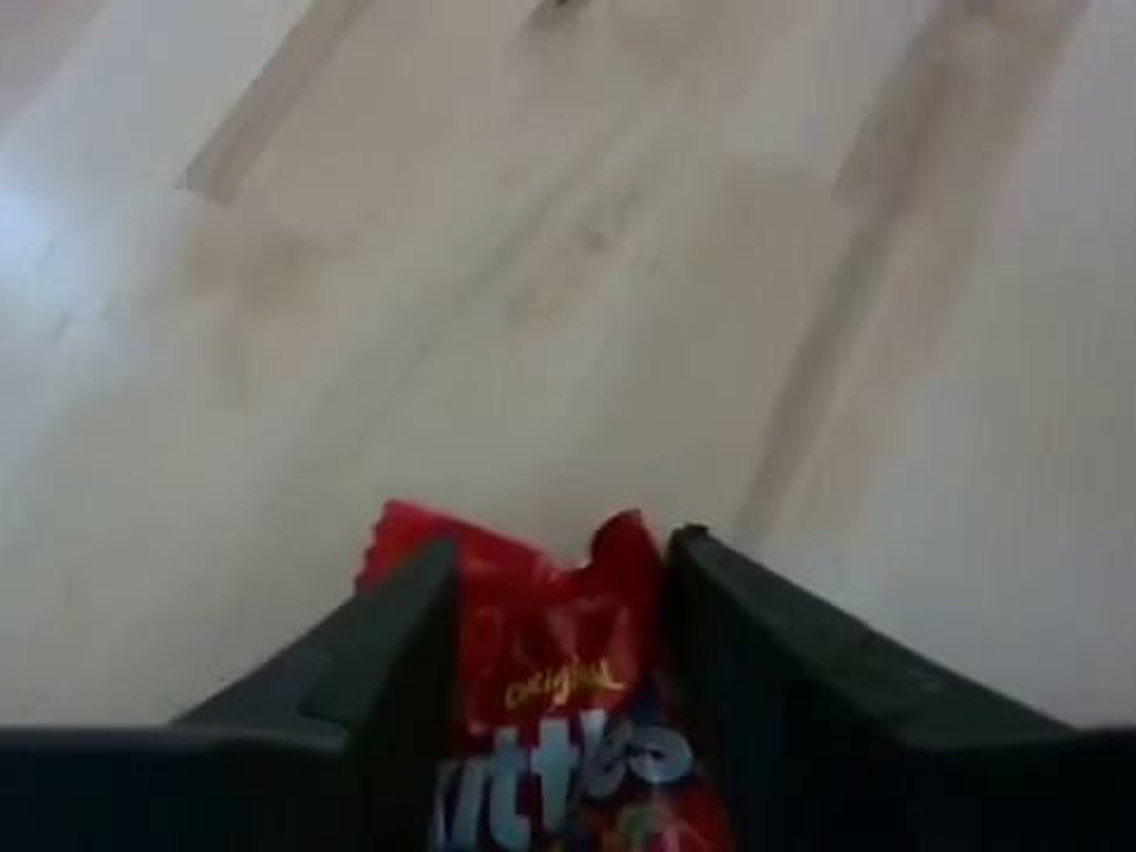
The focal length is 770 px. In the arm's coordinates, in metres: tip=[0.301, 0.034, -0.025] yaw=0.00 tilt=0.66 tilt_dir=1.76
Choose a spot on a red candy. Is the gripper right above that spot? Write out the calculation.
Red candy: pixel (550, 689)
Spot straight below the gripper: (567, 567)
Offset right in the picture ≈ -0.002 m
Offset up in the picture ≈ -0.017 m
Picture right, in the arm's axes = (cos(yaw), sin(yaw)) = (cos(0.00), sin(0.00)) = (1.000, 0.000)
Picture up, in the arm's axes = (-sin(yaw), cos(yaw)) = (0.000, 1.000)
Move = offset right * picture right + offset up * picture up = -0.002 * (1.000, 0.000) + (-0.017) * (0.000, 1.000) = (-0.002, -0.017) m
Goal = tip + move = (0.301, 0.034) + (-0.002, -0.017) = (0.299, 0.017) m
Length of the move = sqrt((-0.002)^2 + (-0.017)^2) = 0.017 m
Lined up (within 0.02 m)? 0.017 < 0.02, so yes
